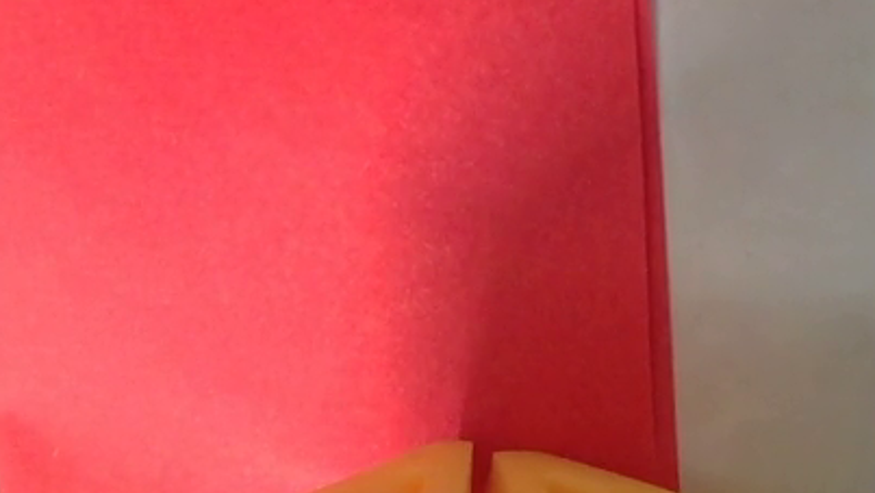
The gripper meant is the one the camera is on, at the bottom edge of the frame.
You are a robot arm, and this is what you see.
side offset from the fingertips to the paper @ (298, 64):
0.019 metres to the left
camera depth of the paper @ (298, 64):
0.081 metres
